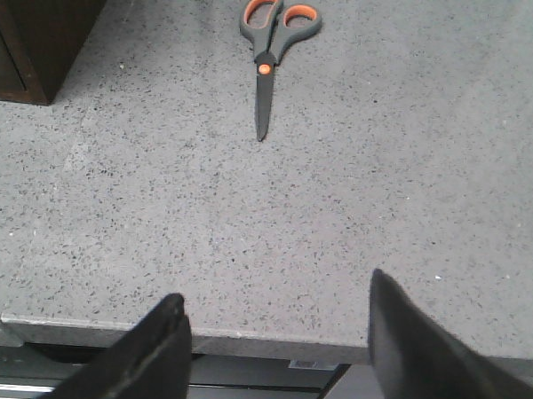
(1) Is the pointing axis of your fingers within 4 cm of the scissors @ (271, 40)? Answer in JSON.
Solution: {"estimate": false}
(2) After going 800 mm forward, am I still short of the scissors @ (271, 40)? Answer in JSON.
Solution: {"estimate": false}
